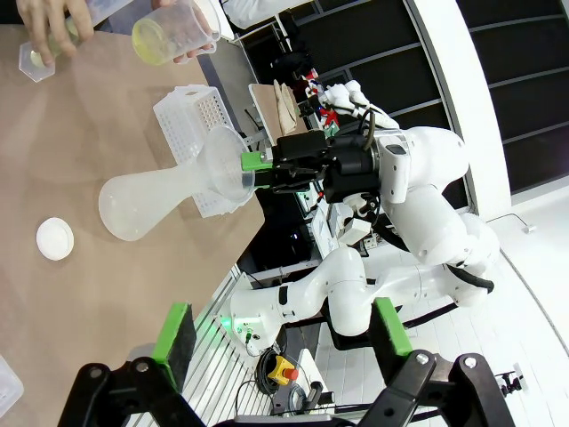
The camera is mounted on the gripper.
Question: What's the z-distance of pixel <346, 258> from the camera (meters)? Round it.
Answer: 0.84

Question: Which is the more distant of pixel <448, 13> and pixel <424, 200>?
Answer: pixel <448, 13>

Question: What's the depth of pixel <548, 109> in this frame (meters)? Round it.
Answer: 3.50

Question: closer one? pixel <36, 392> / pixel <359, 306>
Answer: pixel <36, 392>

Question: Checking: how far is pixel <465, 199> from my camera right now (meters)? Round it.
Answer: 4.51

